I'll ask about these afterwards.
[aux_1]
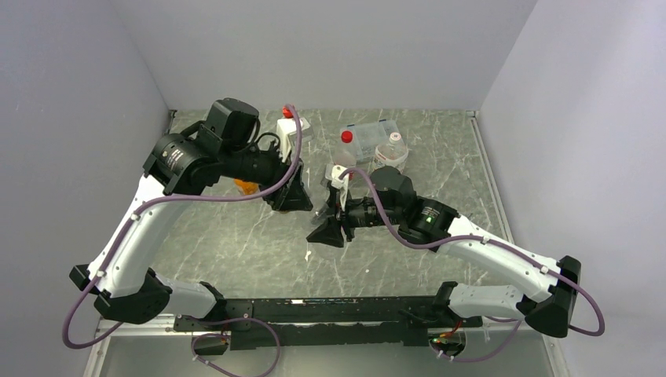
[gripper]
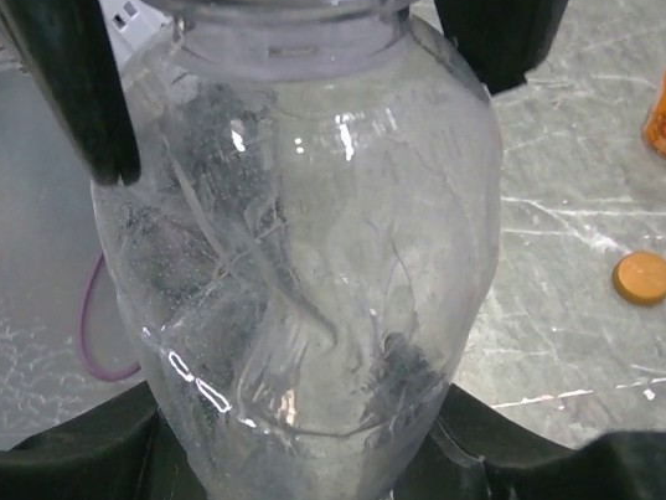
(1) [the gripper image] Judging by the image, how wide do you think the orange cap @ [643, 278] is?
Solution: 4.1 cm
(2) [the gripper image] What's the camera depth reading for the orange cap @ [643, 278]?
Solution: 40.1 cm
